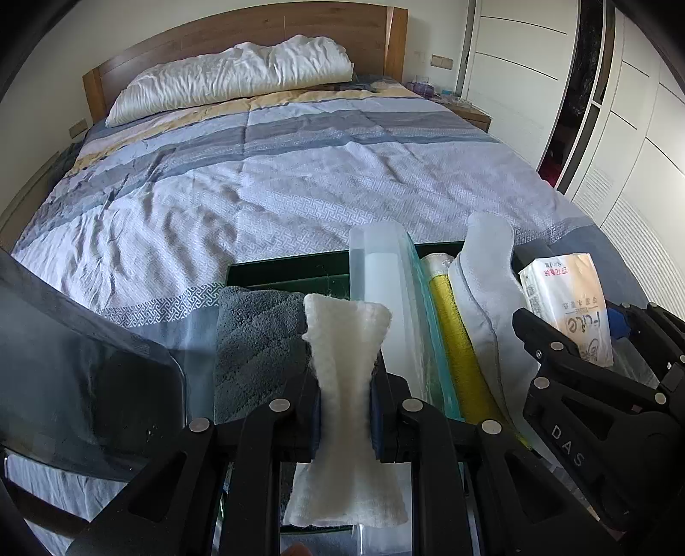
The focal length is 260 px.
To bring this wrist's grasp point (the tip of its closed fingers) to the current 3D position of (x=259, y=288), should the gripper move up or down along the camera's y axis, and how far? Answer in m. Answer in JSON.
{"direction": "up", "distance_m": 0.036}

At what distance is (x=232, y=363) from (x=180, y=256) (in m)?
0.207

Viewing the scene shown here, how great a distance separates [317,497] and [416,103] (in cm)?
101.3

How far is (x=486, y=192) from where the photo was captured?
1.236 ft

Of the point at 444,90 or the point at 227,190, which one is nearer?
the point at 227,190

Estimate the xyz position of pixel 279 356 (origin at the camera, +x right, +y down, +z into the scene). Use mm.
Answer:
(-39, 41, 157)

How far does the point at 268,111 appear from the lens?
2.216 feet

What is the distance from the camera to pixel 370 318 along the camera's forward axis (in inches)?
4.56

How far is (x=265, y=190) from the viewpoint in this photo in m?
0.366

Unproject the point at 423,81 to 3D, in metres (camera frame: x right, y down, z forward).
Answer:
(0.496, -1.303, 1.213)

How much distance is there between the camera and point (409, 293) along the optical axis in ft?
0.646

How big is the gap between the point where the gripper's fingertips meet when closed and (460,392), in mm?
111

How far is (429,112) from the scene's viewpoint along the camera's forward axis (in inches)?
26.02

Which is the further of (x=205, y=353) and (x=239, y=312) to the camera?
(x=205, y=353)

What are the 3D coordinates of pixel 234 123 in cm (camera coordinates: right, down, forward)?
(-31.9, -48.7, 61.7)

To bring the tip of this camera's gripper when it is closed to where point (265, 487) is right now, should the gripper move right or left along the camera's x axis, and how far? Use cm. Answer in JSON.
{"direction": "left", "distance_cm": 1.7}

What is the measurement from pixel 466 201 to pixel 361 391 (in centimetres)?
35.8

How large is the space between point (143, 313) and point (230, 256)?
0.127 m

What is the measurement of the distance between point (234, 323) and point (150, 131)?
103.3cm

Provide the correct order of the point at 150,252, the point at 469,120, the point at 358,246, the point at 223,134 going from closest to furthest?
the point at 358,246 < the point at 150,252 < the point at 223,134 < the point at 469,120

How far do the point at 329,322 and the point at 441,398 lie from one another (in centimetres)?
9.8

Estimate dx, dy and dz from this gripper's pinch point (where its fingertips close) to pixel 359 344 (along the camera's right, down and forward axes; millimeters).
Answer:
(7, -12, -22)

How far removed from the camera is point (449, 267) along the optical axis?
0.224 metres

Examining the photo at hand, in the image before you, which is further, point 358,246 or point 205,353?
point 358,246

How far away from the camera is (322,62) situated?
0.703 m

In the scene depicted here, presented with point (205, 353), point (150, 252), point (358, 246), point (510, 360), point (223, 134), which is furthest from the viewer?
point (223, 134)

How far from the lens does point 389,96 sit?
2.557 feet
